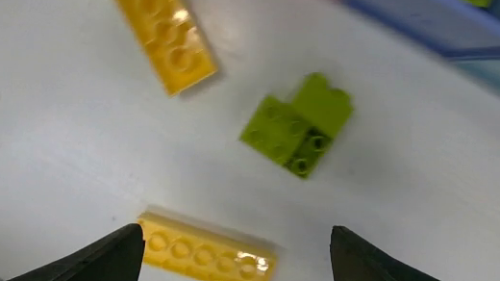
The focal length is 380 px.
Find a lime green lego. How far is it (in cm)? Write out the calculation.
Position in the image: (293, 134)
Edge pixels: (272, 159), (325, 79)
Apparent span = sqrt((325 - 272)^2 + (159 - 79)^2) = 96 px
Real span: about 5.3 cm
Distance from the camera = focal length * real span / apparent span = 380 * 5.3 / 96 = 21.0 cm
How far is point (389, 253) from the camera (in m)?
0.257
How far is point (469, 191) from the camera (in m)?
0.243
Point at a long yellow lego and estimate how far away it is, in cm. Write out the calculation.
Position in the image: (185, 249)
Edge pixels: (195, 277), (210, 232)
Apparent span = sqrt((210 - 195)^2 + (277 - 232)^2) = 47 px
Real span: about 3.2 cm
Distance from the camera = focal length * real span / apparent span = 380 * 3.2 / 47 = 25.9 cm
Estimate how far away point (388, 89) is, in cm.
22.6
